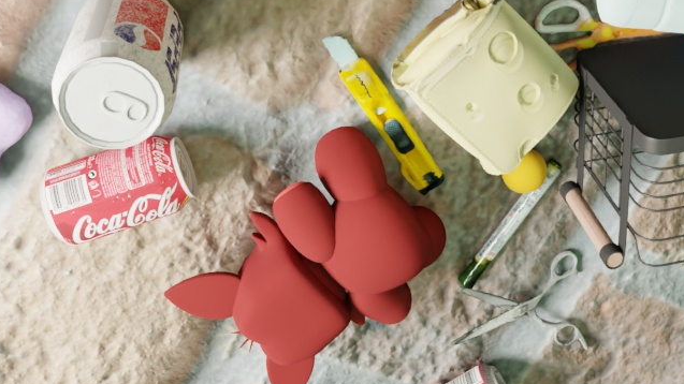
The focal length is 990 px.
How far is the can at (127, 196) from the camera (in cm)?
77.3
